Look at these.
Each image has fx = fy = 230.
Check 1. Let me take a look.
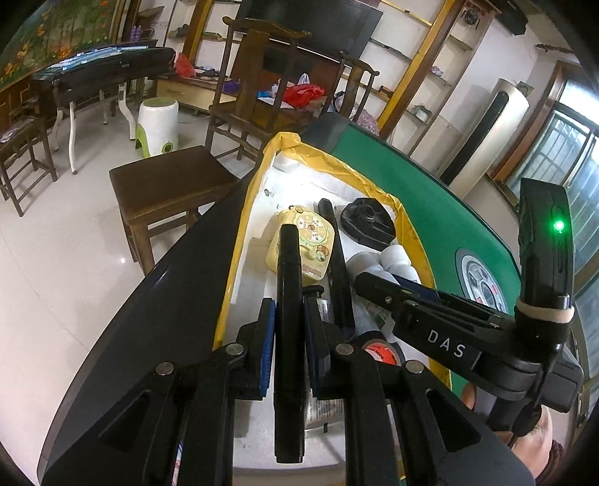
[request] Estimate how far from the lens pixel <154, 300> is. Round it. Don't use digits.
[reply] thirteen centimetres
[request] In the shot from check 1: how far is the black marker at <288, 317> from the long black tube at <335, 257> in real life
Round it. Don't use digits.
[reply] nine centimetres
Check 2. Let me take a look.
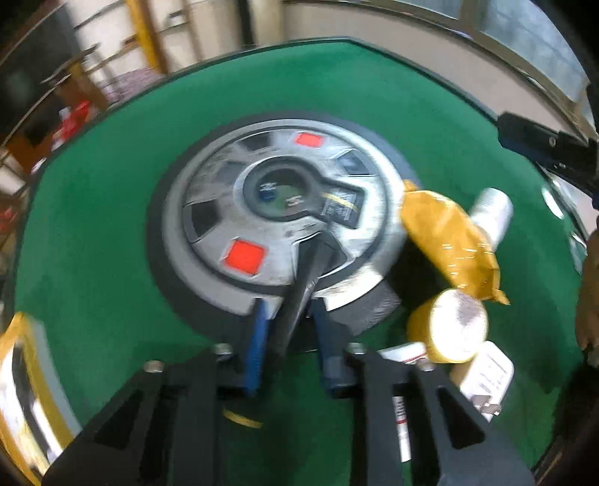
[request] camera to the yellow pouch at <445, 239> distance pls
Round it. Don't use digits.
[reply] nine centimetres
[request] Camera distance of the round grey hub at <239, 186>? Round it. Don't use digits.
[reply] sixteen centimetres
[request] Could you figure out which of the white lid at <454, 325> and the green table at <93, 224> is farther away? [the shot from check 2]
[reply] the green table
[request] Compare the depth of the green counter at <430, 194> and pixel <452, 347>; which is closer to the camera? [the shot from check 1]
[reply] pixel <452, 347>
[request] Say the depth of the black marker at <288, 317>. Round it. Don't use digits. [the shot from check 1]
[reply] eleven centimetres
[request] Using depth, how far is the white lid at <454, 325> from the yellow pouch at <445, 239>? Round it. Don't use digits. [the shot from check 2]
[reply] four centimetres
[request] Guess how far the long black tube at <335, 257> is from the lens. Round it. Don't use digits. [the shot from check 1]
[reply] eighteen centimetres
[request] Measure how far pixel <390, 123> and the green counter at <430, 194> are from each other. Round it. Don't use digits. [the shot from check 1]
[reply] one hundred sixty-one centimetres
